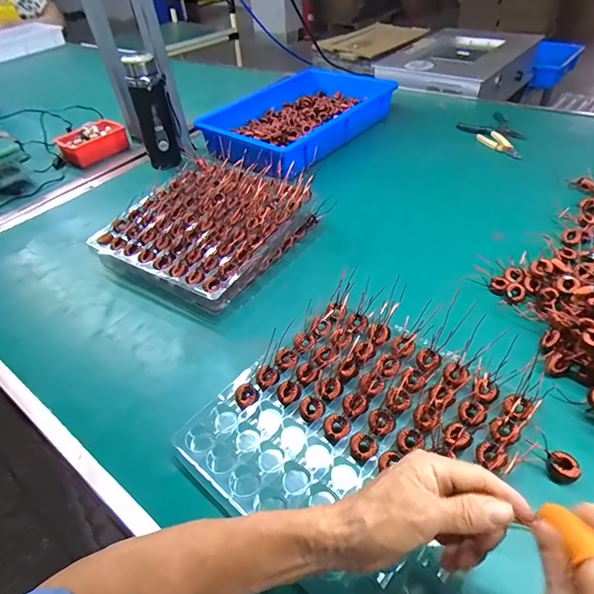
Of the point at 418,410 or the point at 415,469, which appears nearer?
the point at 415,469

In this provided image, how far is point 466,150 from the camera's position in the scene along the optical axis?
2.843ft

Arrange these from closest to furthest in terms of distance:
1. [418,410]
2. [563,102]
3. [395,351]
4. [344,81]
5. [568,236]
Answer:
1. [418,410]
2. [395,351]
3. [568,236]
4. [344,81]
5. [563,102]

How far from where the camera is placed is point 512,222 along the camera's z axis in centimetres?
67.7

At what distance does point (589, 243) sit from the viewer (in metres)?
0.600

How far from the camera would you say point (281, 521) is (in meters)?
0.299

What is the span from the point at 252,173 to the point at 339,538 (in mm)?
590

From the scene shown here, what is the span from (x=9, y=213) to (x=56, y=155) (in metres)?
0.202

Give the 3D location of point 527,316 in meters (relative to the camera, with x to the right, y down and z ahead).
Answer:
(0.295, 0.025, 0.518)

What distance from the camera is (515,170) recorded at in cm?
79.4

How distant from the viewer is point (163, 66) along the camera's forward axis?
2.912 feet

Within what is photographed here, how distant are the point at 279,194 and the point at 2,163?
1.878 ft

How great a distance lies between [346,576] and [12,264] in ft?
2.135

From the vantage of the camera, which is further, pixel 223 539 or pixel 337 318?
pixel 337 318

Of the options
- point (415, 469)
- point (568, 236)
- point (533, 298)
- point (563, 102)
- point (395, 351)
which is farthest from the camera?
point (563, 102)

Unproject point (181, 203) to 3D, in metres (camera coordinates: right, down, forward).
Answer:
(-0.195, -0.158, 0.684)

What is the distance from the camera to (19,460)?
42.17 inches

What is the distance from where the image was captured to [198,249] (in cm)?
60.1

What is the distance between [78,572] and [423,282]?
517 mm

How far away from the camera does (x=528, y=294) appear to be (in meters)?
0.548

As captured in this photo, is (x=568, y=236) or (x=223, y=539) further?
(x=568, y=236)

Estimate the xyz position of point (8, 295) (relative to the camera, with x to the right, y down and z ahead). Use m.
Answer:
(-0.437, -0.002, 0.615)

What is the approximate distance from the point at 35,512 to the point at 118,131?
0.975 metres
